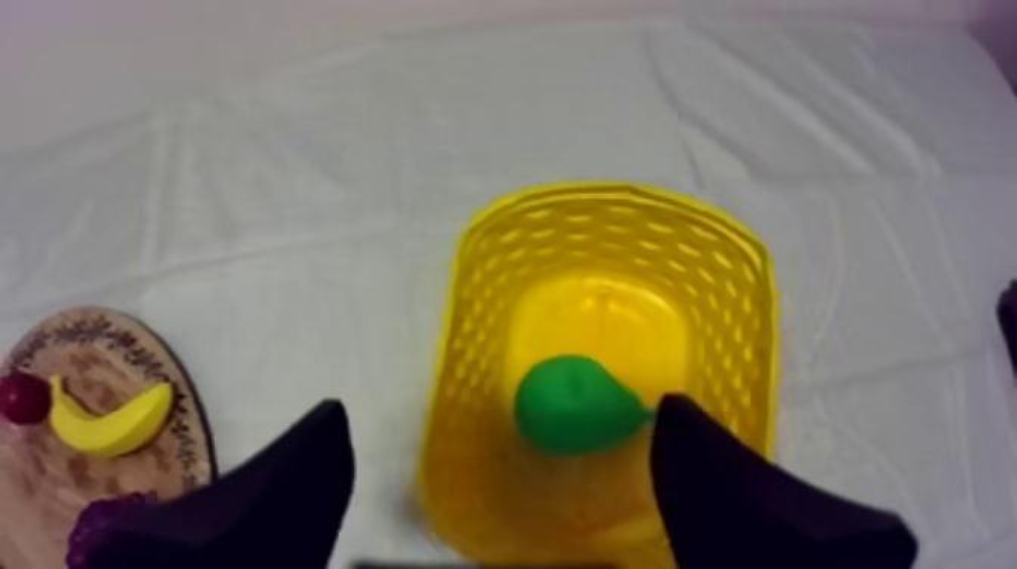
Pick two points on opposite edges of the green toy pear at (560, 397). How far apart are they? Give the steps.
Actual size ≈ 7.2 cm
Opposite edges: (529, 369), (615, 447)
Apparent size = √((615 − 529)² + (447 − 369)²) = 116 px
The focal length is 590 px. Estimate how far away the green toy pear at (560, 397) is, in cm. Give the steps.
Depth = focal length × actual size ÷ apparent size = 590 × 7.2 ÷ 116 = 36.6 cm
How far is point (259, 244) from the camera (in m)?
0.425
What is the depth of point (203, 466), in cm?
35.7
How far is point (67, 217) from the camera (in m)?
0.441
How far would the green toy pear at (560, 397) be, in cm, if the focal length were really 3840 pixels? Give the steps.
Depth = focal length × actual size ÷ apparent size = 3840 × 7.2 ÷ 116 = 238.3 cm
